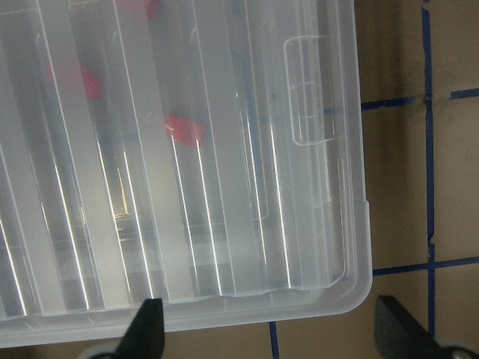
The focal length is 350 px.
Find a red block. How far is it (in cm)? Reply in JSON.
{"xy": [185, 131], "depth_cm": 37.3}
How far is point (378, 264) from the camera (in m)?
0.506
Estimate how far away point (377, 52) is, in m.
0.445
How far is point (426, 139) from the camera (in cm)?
46.7
